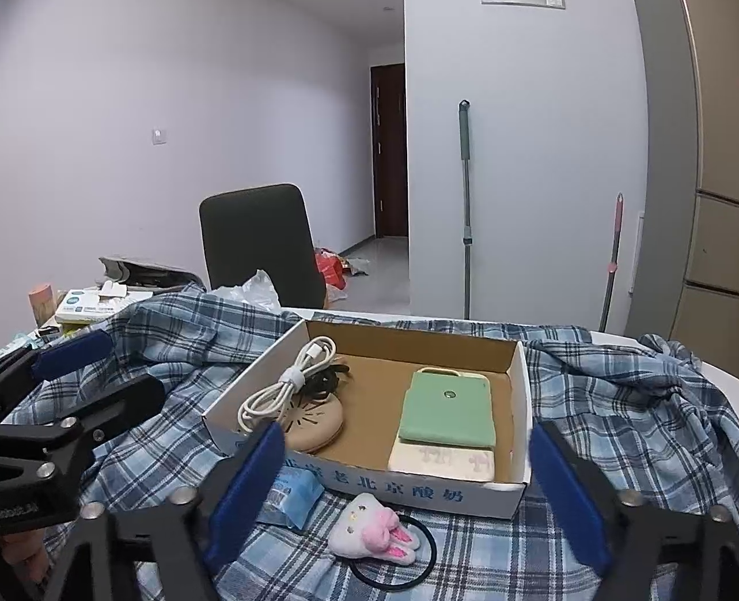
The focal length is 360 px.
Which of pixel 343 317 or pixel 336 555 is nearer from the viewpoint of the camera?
pixel 336 555

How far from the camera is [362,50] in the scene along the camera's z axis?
3.382 metres

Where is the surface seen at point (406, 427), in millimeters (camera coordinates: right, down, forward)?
(26, 89, 237)

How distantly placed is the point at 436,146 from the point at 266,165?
156.6cm

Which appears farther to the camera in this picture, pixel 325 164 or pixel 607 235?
pixel 325 164

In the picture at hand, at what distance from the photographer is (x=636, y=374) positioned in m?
0.256

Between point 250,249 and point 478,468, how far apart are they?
40.21 inches

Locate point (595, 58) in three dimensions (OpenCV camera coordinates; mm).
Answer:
(799, -933, 884)

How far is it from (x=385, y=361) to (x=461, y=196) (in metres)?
1.092

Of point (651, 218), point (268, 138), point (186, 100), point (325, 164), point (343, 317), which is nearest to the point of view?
point (343, 317)

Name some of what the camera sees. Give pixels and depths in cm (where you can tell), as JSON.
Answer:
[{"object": "plaid cloth", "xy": [607, 403], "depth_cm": 27.8}, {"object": "cardboard box", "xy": [519, 403]}]

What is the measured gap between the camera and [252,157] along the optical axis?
223.9 cm

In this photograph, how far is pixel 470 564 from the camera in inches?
6.36

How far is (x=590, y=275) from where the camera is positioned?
119.1 cm

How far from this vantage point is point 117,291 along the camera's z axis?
1.577 feet

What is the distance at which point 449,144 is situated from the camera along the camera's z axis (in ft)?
4.108

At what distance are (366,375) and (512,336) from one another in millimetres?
202

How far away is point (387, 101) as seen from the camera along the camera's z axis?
3711 mm
